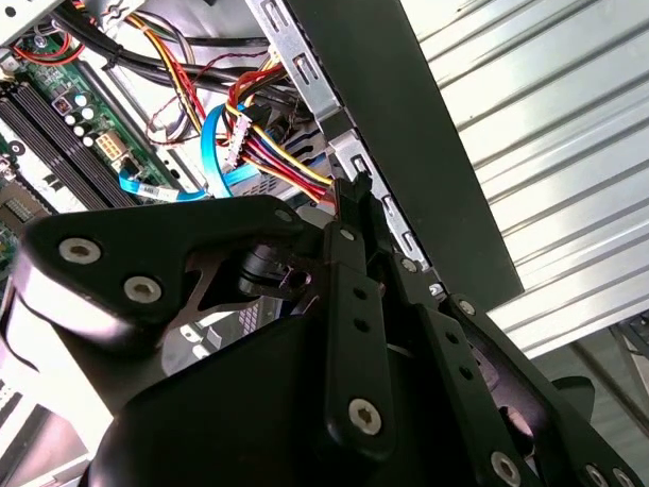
greater camera distance (the point at (448, 184), the point at (202, 76))	The point at (202, 76).
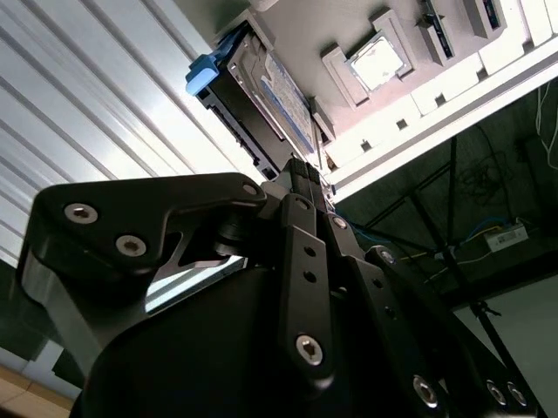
greater camera distance (the point at (153, 105), the point at (221, 186))	The point at (153, 105).
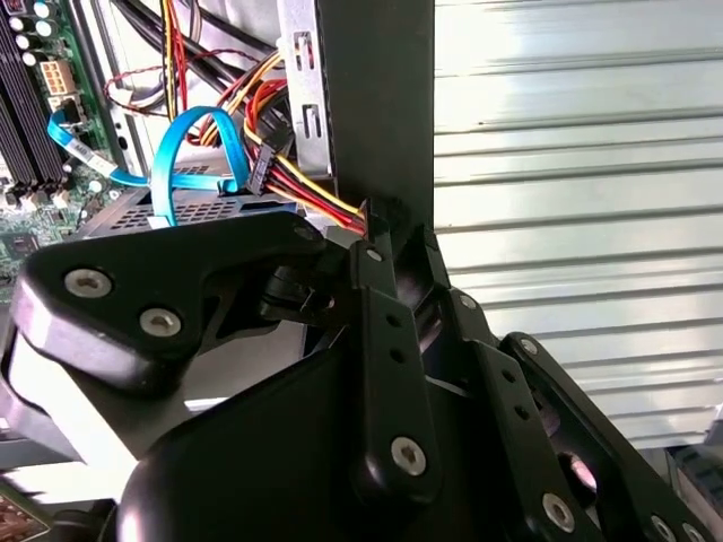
greater camera distance (the point at (114, 461), the point at (324, 167))	The point at (324, 167).
